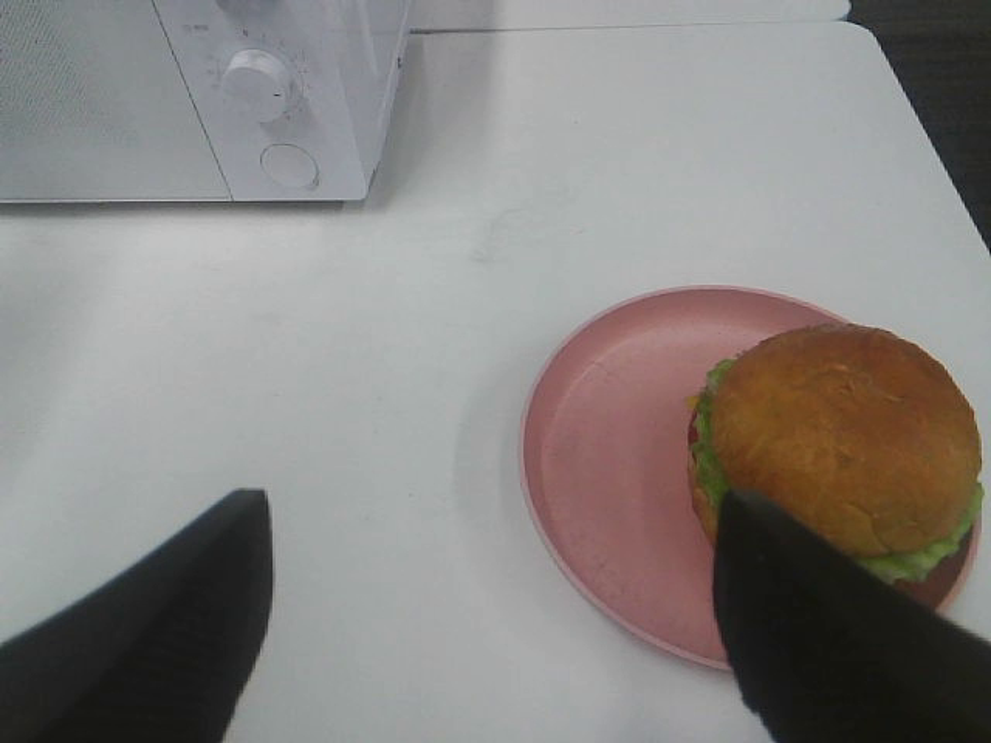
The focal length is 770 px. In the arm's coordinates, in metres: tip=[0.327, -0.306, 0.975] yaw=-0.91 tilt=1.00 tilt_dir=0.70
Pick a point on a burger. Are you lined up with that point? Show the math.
Burger: pixel (844, 440)
Spot straight below the gripper: below the picture
Error right in the picture ≈ 0.127 m
Error up in the picture ≈ 0.096 m
Picture right, in the arm's axes = (cos(yaw), sin(yaw)) = (cos(-0.91), sin(-0.91)) = (0.614, -0.790)
Picture up, in the arm's axes = (-sin(yaw), cos(yaw)) = (0.790, 0.614)
Move = error right × picture right + error up × picture up = 0.127 × (0.614, -0.790) + 0.096 × (0.790, 0.614) = (0.154, -0.041) m
Target = tip + move = (0.327, -0.306) + (0.154, -0.041) = (0.481, -0.347) m
Distance to move = √(0.154² + (-0.041)²) = 0.159 m
Lined up (within 0.02 m)? 0.159 ≥ 0.02, so no
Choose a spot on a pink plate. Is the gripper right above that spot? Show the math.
Pink plate: pixel (612, 463)
Spot straight below the gripper: below the picture
Error right in the picture ≈ 0.052 m
Error up in the picture ≈ 0.137 m
Picture right, in the arm's axes = (cos(yaw), sin(yaw)) = (cos(-0.91), sin(-0.91)) = (0.614, -0.790)
Picture up, in the arm's axes = (-sin(yaw), cos(yaw)) = (0.790, 0.614)
Move = error right × picture right + error up × picture up = 0.052 × (0.614, -0.790) + 0.137 × (0.790, 0.614) = (0.140, 0.043) m
Target = tip + move = (0.327, -0.306) + (0.140, 0.043) = (0.467, -0.263) m
Distance to move = √(0.140² + 0.043²) = 0.146 m
Lined up (within 0.02 m)? 0.146 ≥ 0.02, so no
